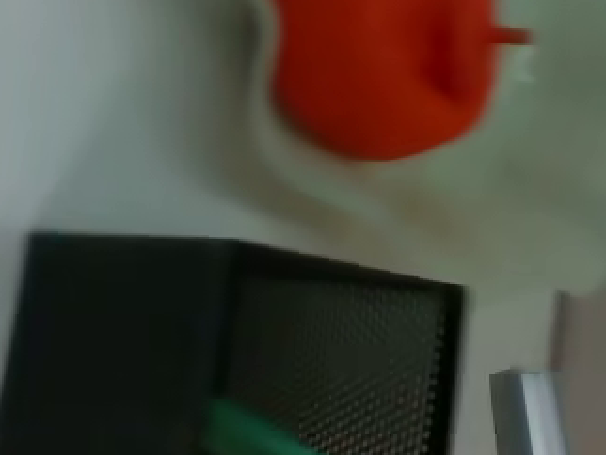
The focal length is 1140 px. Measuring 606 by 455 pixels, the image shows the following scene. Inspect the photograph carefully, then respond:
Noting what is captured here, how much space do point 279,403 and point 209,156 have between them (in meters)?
0.102

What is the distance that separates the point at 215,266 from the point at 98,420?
0.183 feet

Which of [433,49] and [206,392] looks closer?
[206,392]

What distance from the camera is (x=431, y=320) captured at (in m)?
0.285

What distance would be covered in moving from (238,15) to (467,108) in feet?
0.263

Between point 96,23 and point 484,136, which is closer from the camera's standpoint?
point 96,23

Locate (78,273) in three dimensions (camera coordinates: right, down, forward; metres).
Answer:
(-0.059, 0.012, 0.299)

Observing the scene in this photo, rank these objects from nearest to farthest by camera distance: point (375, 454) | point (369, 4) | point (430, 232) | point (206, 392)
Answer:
point (206, 392) → point (375, 454) → point (369, 4) → point (430, 232)

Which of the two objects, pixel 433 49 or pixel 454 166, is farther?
pixel 454 166

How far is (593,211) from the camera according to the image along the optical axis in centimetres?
41.3

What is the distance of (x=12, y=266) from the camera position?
0.325 m

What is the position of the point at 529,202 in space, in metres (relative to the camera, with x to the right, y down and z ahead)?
(0.082, -0.009, 0.416)

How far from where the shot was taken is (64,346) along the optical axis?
297 mm

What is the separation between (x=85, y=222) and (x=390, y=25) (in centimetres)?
10.8

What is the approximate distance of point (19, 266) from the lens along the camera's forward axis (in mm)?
326

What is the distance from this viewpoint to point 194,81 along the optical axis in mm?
360

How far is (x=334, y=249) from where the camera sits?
39.5cm

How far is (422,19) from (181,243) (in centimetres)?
12.2

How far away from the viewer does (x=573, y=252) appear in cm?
40.2

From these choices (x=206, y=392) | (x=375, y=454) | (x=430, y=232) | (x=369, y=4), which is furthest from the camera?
(x=430, y=232)

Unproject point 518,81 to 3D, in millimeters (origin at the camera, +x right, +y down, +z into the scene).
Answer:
(83, -56, 440)

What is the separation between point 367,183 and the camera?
0.389 m

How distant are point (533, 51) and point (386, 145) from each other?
0.112m
